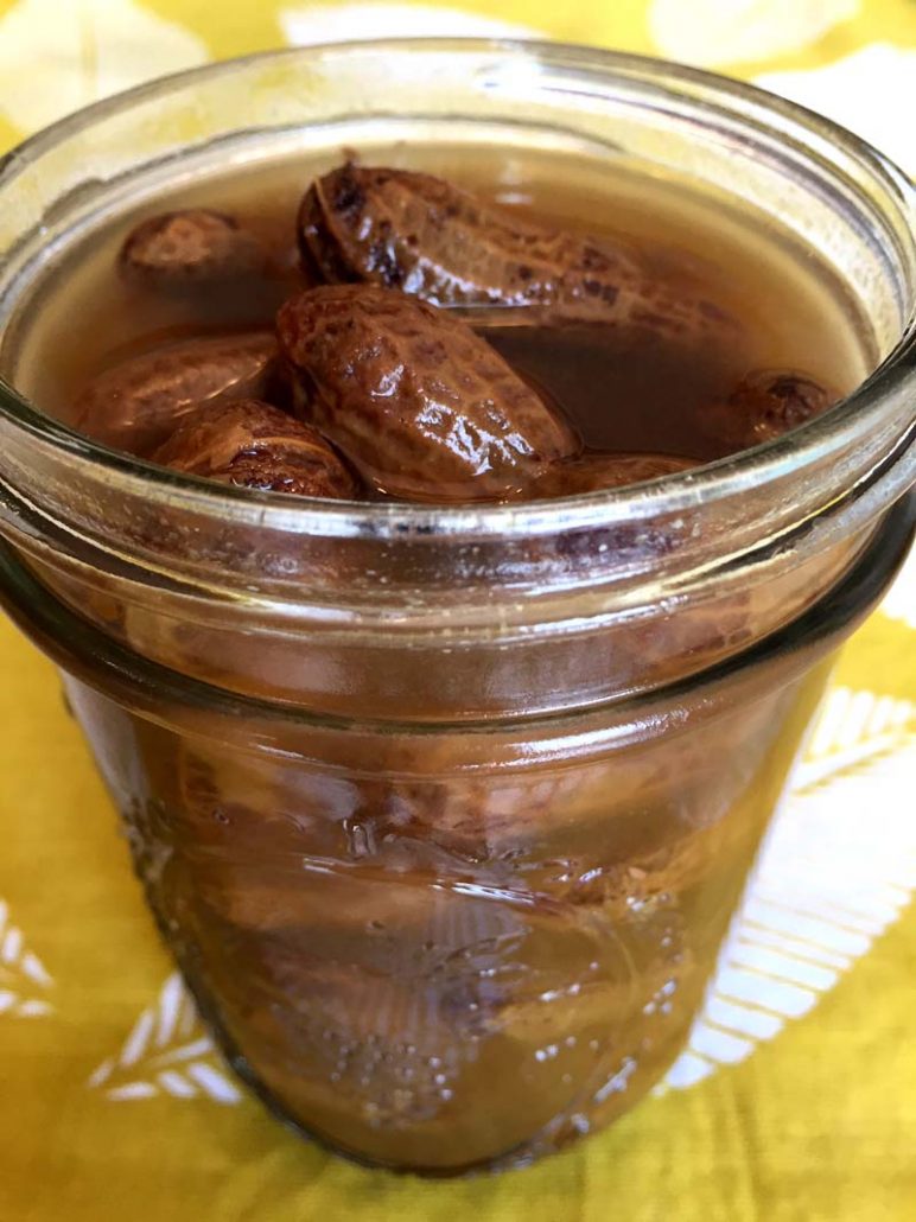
(1) how far behind point (310, 752), depth-wise, is the brown peanut at (479, 254), in cm? Answer in a sentence.
Solution: The brown peanut at (479, 254) is 3 cm farther back.
(2) Distance of point (266, 1032) from the lens, in cm? Tell me briefly.
Solution: 17 cm or so.
(3) Tell me if point (23, 832) is beyond 9.1 cm from the camera. Reply YES or NO.
Solution: YES
(4) From where this photo was taken, how far away is point (396, 751), in cm? Answer in a sentence.
Solution: The depth is 14 cm.
(5) Let me check the distance from the brown peanut at (479, 254) to point (266, 1032). Use cm. Tell me briefly.
Solution: Close to 7 cm.
